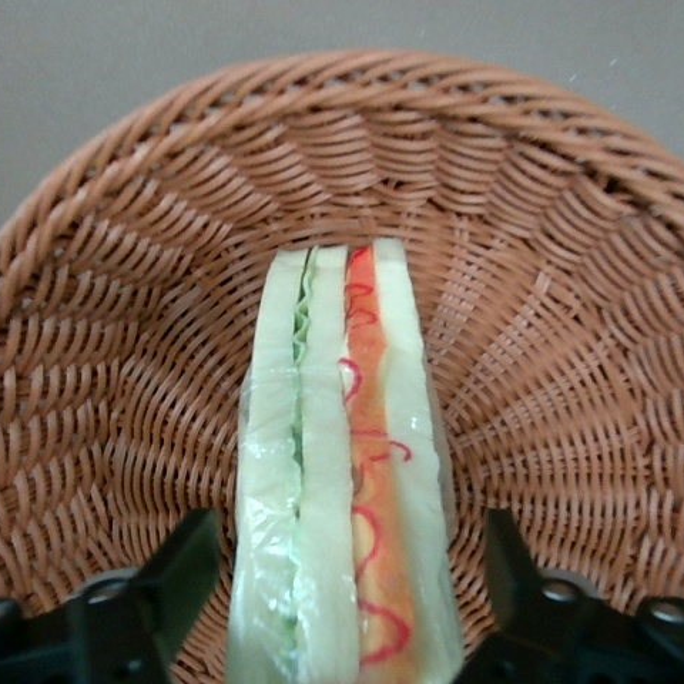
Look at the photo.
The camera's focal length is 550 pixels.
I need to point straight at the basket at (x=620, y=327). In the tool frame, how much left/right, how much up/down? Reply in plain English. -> The alignment correction needed for the basket at (x=620, y=327) in the gripper frame is 9.7 cm right and 5.3 cm up.
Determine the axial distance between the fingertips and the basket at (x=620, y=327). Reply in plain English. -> 5.3 cm from the fingertips.
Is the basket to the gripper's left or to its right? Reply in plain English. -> I'm going with right.
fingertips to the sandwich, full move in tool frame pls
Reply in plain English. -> Estimate: 0.2 cm left, 2.6 cm up and 2.2 cm back.
